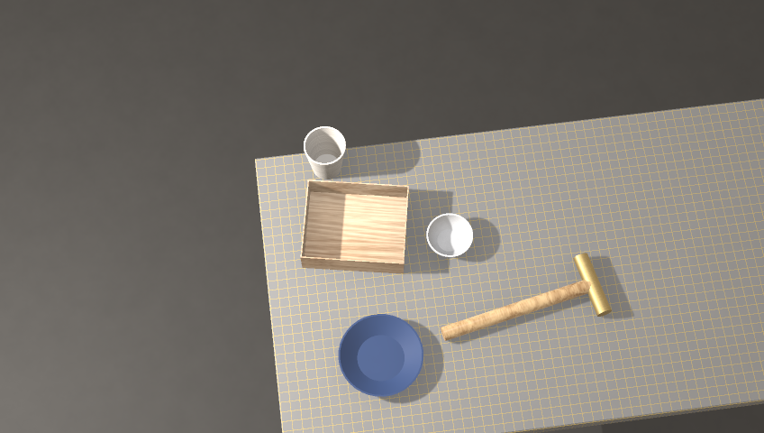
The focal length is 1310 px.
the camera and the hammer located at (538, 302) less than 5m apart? yep
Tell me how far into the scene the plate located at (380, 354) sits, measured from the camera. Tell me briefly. 2.23m.
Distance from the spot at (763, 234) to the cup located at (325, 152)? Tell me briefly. My estimate is 0.79m.
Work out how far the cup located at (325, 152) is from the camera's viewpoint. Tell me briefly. 2.37m or so.
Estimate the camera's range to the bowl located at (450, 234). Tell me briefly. About 2.31m.
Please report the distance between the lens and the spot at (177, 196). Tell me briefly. 3.01m from the camera.
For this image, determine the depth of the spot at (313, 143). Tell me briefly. I'd estimate 2.32m.
